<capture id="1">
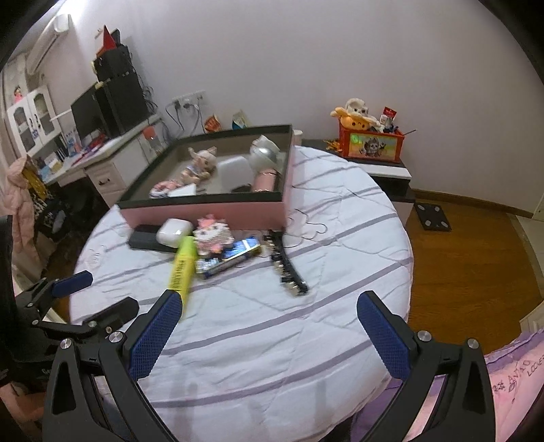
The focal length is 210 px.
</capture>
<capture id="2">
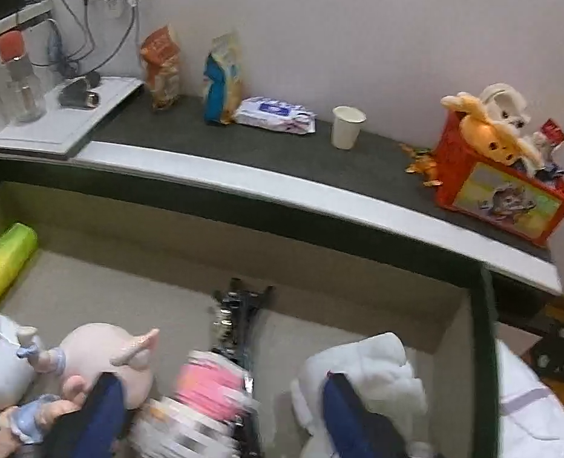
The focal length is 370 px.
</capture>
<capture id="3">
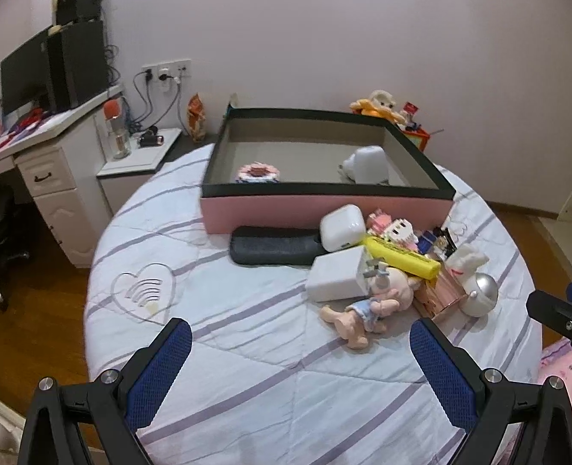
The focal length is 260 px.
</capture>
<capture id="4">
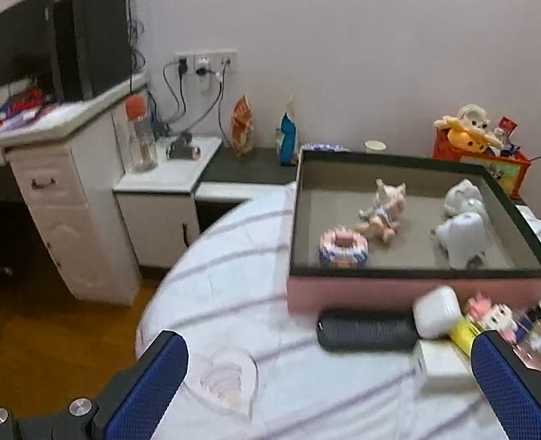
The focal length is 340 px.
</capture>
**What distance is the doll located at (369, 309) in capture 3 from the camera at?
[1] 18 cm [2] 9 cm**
[1]

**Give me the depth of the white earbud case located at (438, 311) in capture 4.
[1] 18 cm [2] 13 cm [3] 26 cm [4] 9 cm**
[3]

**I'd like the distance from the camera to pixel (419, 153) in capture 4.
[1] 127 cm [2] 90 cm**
[1]

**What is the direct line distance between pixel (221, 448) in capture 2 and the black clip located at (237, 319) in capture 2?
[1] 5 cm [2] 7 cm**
[2]

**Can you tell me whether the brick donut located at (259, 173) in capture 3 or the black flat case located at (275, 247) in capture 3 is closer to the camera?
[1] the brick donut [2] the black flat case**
[2]

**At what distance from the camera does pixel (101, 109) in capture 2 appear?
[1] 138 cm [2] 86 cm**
[2]

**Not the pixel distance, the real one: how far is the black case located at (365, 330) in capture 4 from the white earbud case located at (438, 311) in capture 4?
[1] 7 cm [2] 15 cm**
[1]

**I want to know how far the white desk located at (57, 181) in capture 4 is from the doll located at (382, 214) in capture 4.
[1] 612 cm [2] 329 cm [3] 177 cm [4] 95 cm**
[4]

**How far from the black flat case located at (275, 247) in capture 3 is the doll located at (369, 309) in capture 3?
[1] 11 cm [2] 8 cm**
[1]

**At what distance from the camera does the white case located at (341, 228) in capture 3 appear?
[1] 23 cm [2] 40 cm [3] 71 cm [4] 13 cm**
[1]

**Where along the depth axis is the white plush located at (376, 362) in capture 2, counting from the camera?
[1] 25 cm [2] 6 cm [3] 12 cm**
[3]

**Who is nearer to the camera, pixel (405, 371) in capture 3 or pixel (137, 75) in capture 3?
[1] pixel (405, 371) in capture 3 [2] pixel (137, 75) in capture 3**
[1]

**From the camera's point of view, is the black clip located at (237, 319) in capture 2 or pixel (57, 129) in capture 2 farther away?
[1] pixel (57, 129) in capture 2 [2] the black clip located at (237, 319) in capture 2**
[1]

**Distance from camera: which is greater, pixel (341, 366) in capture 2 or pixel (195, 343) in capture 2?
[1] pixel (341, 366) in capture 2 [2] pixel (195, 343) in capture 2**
[2]

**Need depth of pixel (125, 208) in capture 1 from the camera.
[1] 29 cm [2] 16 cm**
[1]

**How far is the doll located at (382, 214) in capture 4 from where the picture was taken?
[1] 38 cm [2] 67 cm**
[1]

